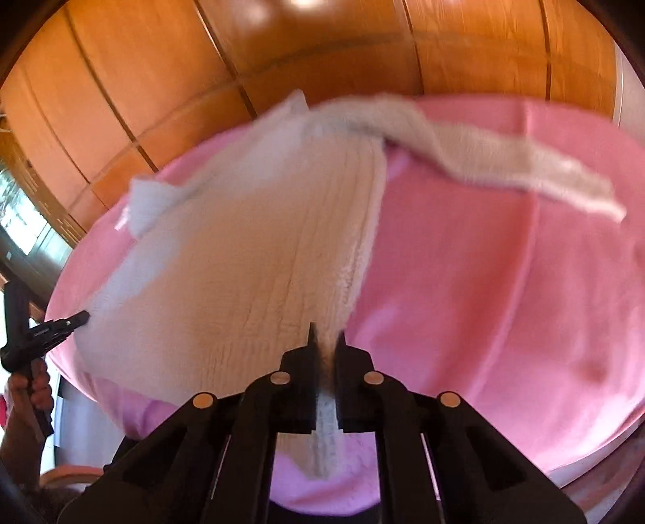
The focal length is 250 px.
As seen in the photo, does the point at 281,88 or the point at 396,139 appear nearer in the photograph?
the point at 396,139

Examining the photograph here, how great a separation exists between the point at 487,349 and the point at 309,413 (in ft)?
0.422

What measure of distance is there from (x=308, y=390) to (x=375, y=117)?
295mm

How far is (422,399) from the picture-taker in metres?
0.070

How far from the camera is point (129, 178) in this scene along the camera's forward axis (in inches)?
24.87

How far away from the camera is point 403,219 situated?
0.693 feet

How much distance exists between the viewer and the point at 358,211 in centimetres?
17.7

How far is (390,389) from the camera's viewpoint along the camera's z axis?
7.0 cm

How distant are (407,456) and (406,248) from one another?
169 millimetres

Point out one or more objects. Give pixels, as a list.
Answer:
- wooden panelled wall [323, 48]

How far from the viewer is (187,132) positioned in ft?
1.715

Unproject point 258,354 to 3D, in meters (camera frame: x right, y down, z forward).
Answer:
(-0.037, 0.053, 0.144)

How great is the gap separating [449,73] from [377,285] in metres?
0.530

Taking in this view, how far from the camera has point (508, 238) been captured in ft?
0.541

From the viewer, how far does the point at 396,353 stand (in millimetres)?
149

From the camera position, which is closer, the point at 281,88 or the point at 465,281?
the point at 465,281

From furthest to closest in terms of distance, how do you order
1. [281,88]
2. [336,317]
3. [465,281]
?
[281,88] > [465,281] > [336,317]

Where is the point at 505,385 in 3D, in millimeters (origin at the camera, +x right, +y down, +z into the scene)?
(119, 75, 111)
